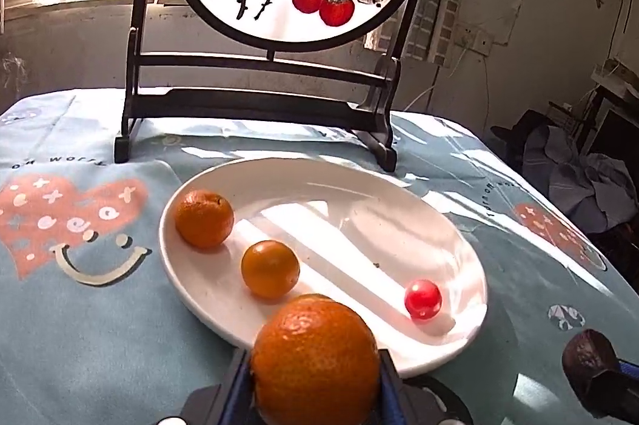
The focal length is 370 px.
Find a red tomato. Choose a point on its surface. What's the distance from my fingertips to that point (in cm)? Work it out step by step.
Where the fingertips would meet: pixel (310, 360), depth ≈ 13.1 cm
Red tomato: pixel (423, 298), depth ≈ 25.7 cm
Ahead = object depth − fingertip depth = 25.7 − 13.1 = 12.6 cm
Right of the fingertips ≈ 8.1 cm
Down from the fingertips ≈ -1.0 cm
Straight-line distance = √(ahead² + right² + down²) = √(12.6² + 8.1² + (-1.0)²) = 15.0 cm
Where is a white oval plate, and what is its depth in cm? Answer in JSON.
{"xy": [362, 238], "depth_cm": 33.4}
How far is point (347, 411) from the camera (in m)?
0.10
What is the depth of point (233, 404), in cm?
9.0
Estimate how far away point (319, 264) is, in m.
0.29
